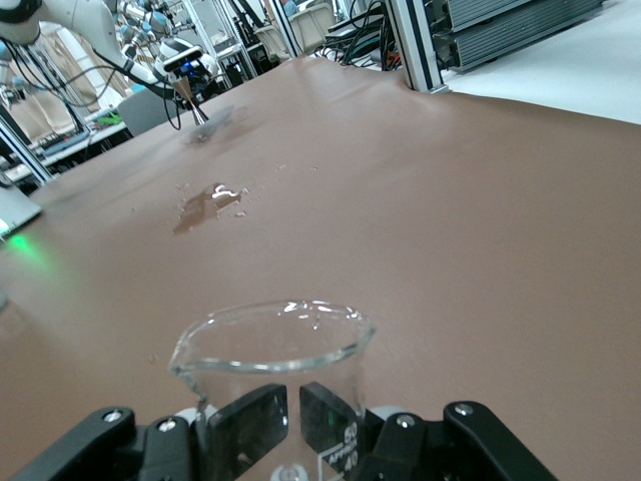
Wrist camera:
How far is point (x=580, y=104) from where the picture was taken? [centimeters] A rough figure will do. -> Approx. 43 centimeters
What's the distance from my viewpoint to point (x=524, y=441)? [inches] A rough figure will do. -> Approx. 7 inches
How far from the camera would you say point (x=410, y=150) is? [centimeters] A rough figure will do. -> Approx. 48 centimeters
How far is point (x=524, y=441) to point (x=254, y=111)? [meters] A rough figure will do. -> Approx. 1.03 meters
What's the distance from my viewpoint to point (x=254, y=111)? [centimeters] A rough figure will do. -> Approx. 106 centimeters
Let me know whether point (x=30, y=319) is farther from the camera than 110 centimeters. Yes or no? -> No
